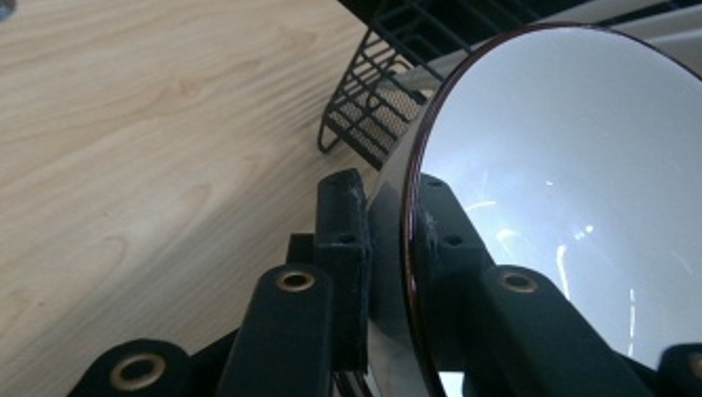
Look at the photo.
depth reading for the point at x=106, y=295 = 18cm.
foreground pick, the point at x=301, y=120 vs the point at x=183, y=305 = The point at x=183, y=305.
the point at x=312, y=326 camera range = 6cm.
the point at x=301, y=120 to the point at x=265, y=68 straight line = 5cm.
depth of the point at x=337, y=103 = 27cm.
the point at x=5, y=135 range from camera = 20cm.
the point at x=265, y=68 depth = 30cm.
